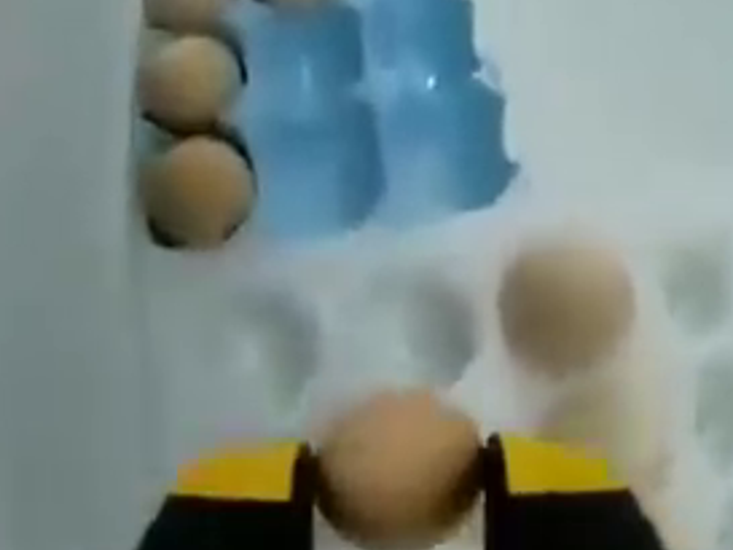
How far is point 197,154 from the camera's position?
7.16 inches

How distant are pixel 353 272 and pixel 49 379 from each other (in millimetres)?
135

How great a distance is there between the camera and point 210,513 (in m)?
0.083

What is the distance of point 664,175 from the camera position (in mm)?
194

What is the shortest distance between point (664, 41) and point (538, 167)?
0.399 feet

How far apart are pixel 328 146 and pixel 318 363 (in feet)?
0.255

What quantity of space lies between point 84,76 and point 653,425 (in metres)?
0.286

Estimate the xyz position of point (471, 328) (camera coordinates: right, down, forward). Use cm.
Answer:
(3.3, 1.8, 17.7)

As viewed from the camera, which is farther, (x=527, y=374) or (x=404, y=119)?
(x=404, y=119)

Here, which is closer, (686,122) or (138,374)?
(138,374)

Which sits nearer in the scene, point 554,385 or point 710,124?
point 554,385

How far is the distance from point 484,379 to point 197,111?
0.442 feet

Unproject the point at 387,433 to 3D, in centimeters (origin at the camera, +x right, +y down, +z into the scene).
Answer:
(0.4, 3.2, 11.1)

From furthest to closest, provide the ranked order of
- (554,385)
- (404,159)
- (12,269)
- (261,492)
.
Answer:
(12,269)
(404,159)
(554,385)
(261,492)

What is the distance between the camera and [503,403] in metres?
0.170

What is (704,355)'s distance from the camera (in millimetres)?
171

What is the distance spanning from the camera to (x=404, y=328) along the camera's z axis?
0.586 feet

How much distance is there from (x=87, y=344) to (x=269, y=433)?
9.0cm

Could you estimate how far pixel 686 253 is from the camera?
0.598 ft

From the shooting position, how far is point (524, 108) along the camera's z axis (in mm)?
225

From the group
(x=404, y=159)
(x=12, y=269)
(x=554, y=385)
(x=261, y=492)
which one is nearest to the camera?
(x=261, y=492)

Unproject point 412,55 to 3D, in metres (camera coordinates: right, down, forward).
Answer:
(0.018, -0.086, 0.210)

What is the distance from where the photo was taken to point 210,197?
0.593 ft
